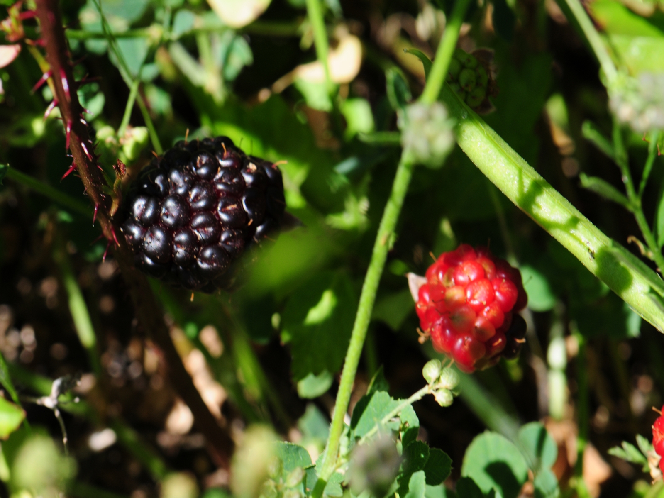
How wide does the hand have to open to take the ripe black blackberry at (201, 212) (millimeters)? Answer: About 20 mm
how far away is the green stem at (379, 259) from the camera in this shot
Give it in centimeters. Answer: About 12.5 cm
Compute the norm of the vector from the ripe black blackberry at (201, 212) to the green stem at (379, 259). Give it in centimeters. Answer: About 2.7 cm
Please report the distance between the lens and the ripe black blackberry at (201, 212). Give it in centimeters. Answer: About 13.3 cm
